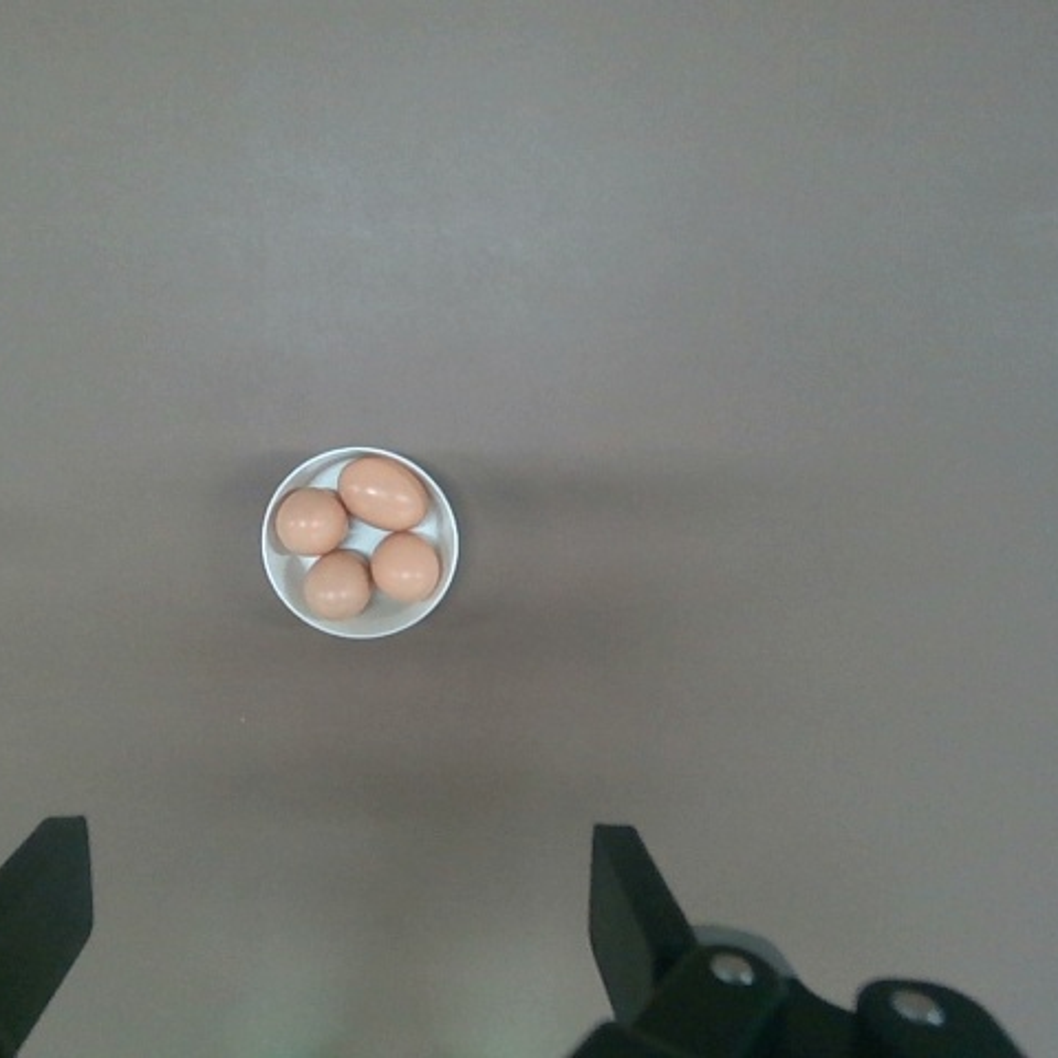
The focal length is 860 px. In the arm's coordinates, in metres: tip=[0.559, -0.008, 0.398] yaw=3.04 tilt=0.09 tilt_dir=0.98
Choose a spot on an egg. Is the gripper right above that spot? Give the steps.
Egg: at (382, 490)
Where the gripper would land: (406, 514)
Offset right in the image ≈ -0.014 m
Offset up in the image ≈ 0.016 m
Image right, in the arm's axes = (cos(yaw), sin(yaw)) = (cos(3.04), sin(3.04)) = (-0.995, 0.101)
Image up, in the arm's axes = (-sin(yaw), cos(yaw)) = (-0.101, -0.995)
Move = offset right × image right + offset up × image up = -0.014 × (-0.995, 0.101) + 0.016 × (-0.101, -0.995) = (0.012, -0.017) m
Target = tip + move = (0.559, -0.008) + (0.012, -0.017) = (0.571, -0.025) m
Distance to move = √(0.012² + (-0.017)²) = 0.021 m
Lined up (within 0.02 m)? 0.021 ≥ 0.02, so no
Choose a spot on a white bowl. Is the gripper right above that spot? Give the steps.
White bowl: at (386, 616)
Where the gripper would land: (406, 514)
Offset right in the image ≈ -0.014 m
Offset up in the image ≈ -0.065 m
Image right, in the arm's axes = (cos(yaw), sin(yaw)) = (cos(3.04), sin(3.04)) = (-0.995, 0.101)
Image up, in the arm's axes = (-sin(yaw), cos(yaw)) = (-0.101, -0.995)
Move = offset right × image right + offset up × image up = -0.014 × (-0.995, 0.101) + (-0.065) × (-0.101, -0.995) = (0.020, 0.063) m
Target = tip + move = (0.559, -0.008) + (0.020, 0.063) = (0.579, 0.055) m
Distance to move = √(0.020² + 0.063²) = 0.066 m
Lined up (within 0.02 m)? 0.066 ≥ 0.02, so no
